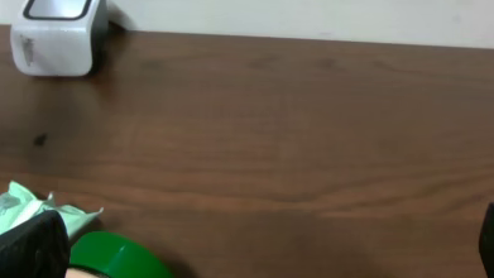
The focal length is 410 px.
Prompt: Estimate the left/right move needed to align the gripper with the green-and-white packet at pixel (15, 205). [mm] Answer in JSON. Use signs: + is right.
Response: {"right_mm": -169}

